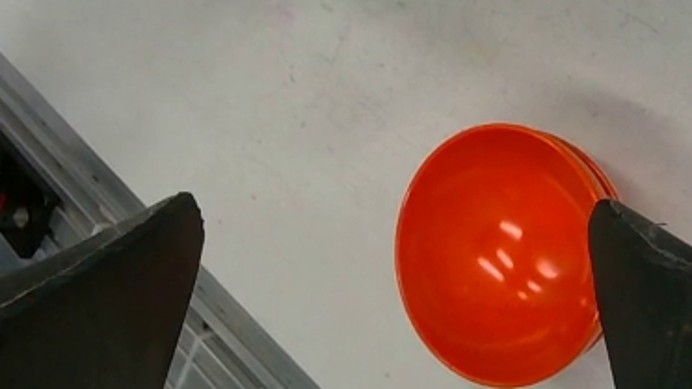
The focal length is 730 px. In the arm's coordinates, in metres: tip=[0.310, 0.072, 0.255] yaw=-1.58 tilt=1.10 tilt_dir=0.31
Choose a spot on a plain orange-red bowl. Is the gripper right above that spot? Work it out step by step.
Plain orange-red bowl: pixel (492, 237)
Going straight down, the gripper lands at: (673, 223)
Gap right in the image ≈ -0.070 m
Gap up in the image ≈ -0.008 m
Image right, in the arm's axes = (cos(yaw), sin(yaw)) = (cos(-1.58), sin(-1.58)) = (-0.009, -1.000)
Image up, in the arm's axes = (-sin(yaw), cos(yaw)) = (1.000, -0.009)
Move = gap right * image right + gap up * image up = -0.070 * (-0.009, -1.000) + (-0.008) * (1.000, -0.009) = (-0.007, 0.070) m
New position = tip + move = (0.310, 0.072) + (-0.007, 0.070) = (0.303, 0.142) m
Length of the move = sqrt((-0.007)^2 + 0.070^2) = 0.070 m
Lined up (within 0.02 m)? 0.070 >= 0.02, so no
